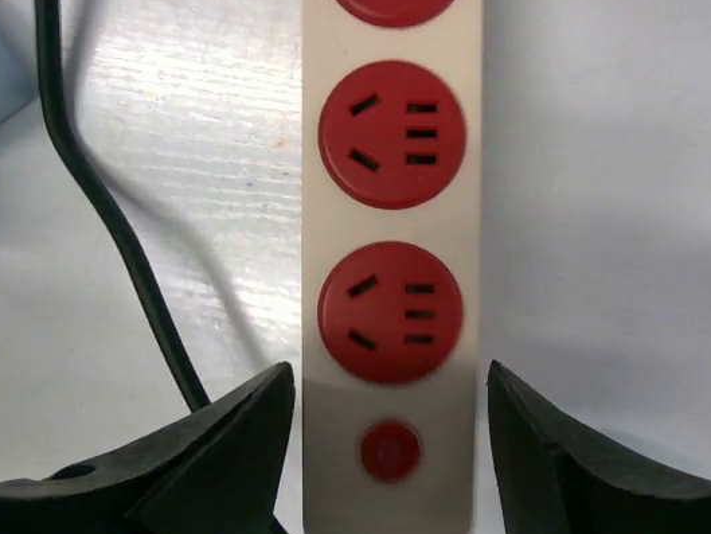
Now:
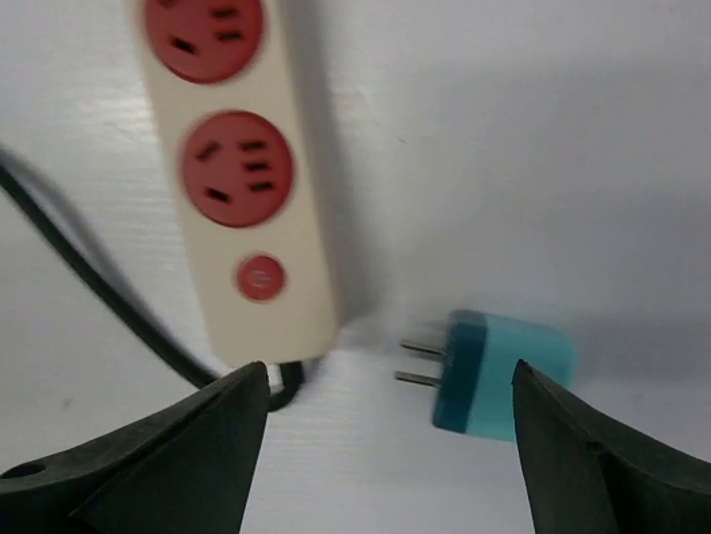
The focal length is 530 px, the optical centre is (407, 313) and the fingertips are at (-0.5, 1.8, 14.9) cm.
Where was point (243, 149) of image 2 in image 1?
[407, 291]
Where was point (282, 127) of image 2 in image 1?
[460, 272]
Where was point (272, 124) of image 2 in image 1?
[448, 267]
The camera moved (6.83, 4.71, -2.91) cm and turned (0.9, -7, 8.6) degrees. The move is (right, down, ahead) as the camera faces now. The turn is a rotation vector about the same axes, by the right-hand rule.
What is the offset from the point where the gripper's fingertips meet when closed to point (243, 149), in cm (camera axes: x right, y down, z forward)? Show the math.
Match in image 1: (407, 291)
Lens distortion: small
Without the rotation = (407, 291) rotated by (-0.9, 7, -8.6) degrees = (469, 295)
Shift in x = 469 − 243 = 226 px
Pixels from centre = 469 − 407 = 62 px
Depth = (focal length × move right − pixels from centre × move ahead) ÷ shift = (530 × 6.83 − 62 × (-2.91)) ÷ 226 = (3619.9 − (-180.42)) ÷ 226 = 3800.32 ÷ 226 = 16.8 cm
Right of the camera = (x − centre x) × depth ÷ focal length = (243 − 407) × 16.8 ÷ 530 = -5.2 cm
Down from the camera = (y − centre y) × depth ÷ focal length = (149 − 313) × 16.8 ÷ 530 = -5.2 cm
Offset = (right, down, depth) − fingertips = (-5.2, -5.2, 16.8) − (-0.5, 1.8, 14.9) = (-4.7, -7.0, 1.9) cm
Between the fingers? no
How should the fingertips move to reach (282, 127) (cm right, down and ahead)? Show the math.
Match in image 1: (460, 272)
Lens distortion: small
Without the rotation = (460, 272) rotated by (-0.9, 7, -8.6) degrees = (520, 267)
Shift in x = 520 − 282 = 238 px
Pixels from centre = 520 − 407 = 113 px
Depth = (focal length × move right − pixels from centre × move ahead) ÷ shift = (530 × 6.83 − 113 × (-2.91)) ÷ 238 = (3619.9 − (-328.83)) ÷ 238 = 3948.73 ÷ 238 = 16.6 cm
Right of the camera = (x − centre x) × depth ÷ focal length = (282 − 407) × 16.6 ÷ 530 = -3.9 cm
Down from the camera = (y − centre y) × depth ÷ focal length = (127 − 313) × 16.6 ÷ 530 = -5.8 cm
Offset = (right, down, depth) − fingertips = (-3.9, -5.8, 16.6) − (-0.5, 1.8, 14.9) = (-3.4, -7.6, 1.7) cm
Between the fingers? no
